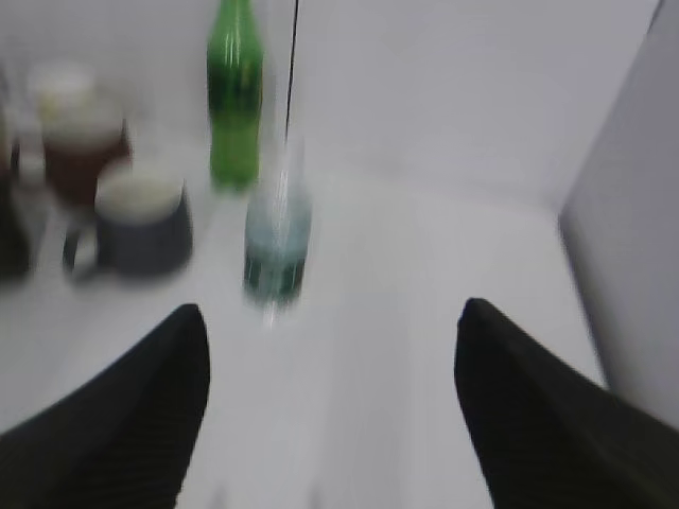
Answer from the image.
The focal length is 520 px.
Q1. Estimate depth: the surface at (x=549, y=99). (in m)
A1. ~0.598 metres

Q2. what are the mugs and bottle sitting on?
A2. a plain white surface

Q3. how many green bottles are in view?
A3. one

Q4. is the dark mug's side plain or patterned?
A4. plain, no visible pattern

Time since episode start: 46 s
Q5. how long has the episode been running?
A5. The episode has been running for 46 s.

